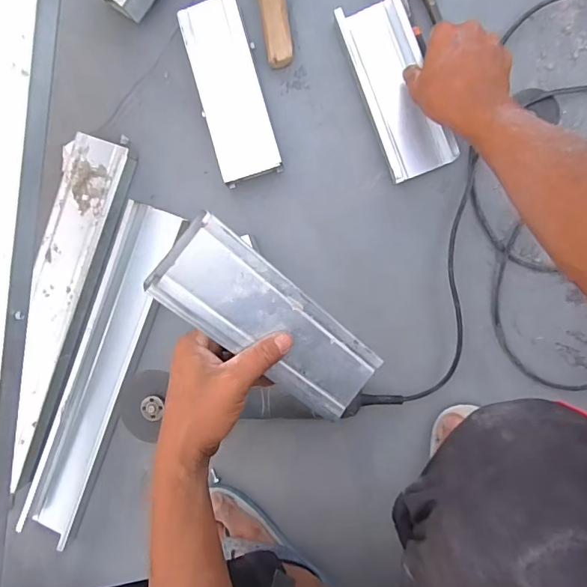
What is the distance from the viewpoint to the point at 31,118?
44.2 cm

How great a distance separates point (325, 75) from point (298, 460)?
1.700 ft

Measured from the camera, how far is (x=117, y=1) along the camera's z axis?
54.7 centimetres

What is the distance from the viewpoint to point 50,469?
638mm

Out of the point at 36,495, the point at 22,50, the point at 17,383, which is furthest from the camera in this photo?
the point at 36,495

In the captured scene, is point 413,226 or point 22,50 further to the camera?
point 413,226

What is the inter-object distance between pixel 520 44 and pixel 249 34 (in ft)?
1.11

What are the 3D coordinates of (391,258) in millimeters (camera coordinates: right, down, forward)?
(127, -45, 578)

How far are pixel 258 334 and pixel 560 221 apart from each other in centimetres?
24.1

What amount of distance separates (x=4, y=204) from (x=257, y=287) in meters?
0.29

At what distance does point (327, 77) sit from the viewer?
0.58 metres

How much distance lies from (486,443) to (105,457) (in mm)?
557

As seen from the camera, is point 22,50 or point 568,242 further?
point 22,50

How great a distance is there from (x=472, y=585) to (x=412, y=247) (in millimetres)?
435

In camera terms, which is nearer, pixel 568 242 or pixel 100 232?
pixel 568 242

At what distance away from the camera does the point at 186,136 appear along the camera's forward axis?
23.79 inches

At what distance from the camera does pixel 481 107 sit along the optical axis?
0.41 metres

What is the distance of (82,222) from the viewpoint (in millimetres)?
588

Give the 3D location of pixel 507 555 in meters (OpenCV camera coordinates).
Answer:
(0.087, 0.106, 0.180)

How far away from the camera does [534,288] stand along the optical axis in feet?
1.82

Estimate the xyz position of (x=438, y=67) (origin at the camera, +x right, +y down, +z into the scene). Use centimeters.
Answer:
(14.8, -23.1, 45.8)

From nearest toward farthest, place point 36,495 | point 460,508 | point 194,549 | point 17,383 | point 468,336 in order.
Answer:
point 460,508 < point 194,549 < point 17,383 < point 468,336 < point 36,495

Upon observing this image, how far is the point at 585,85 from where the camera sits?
53.7 centimetres
